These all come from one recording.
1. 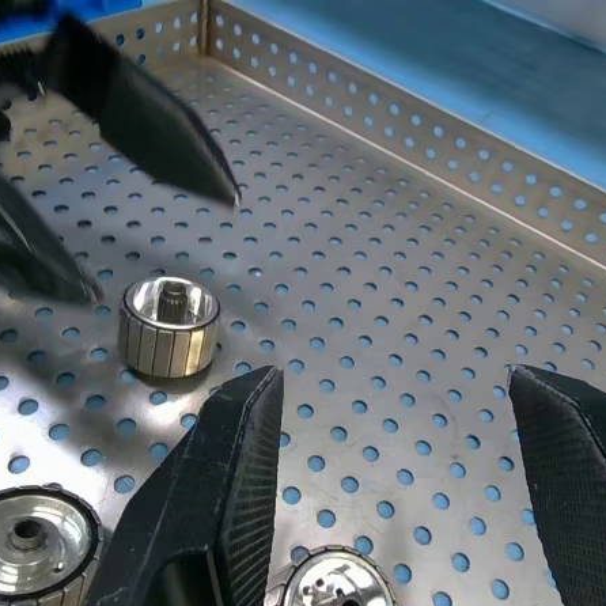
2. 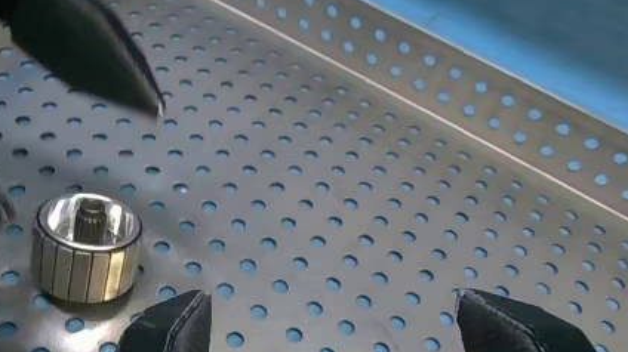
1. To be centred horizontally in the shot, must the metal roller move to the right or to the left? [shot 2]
right
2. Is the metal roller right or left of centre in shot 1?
left
